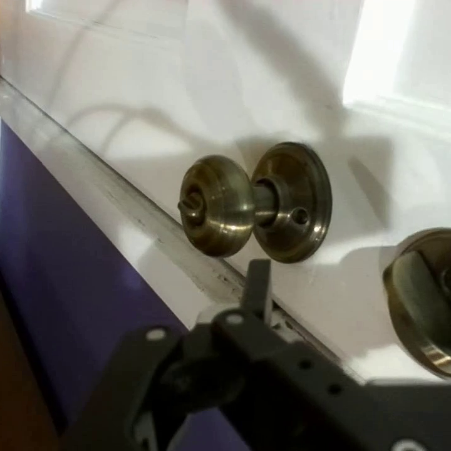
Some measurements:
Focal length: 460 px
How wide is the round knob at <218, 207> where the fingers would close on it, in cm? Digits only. 3.7
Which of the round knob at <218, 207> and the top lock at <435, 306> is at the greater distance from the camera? round knob
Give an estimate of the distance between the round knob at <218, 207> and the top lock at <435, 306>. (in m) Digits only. 0.107
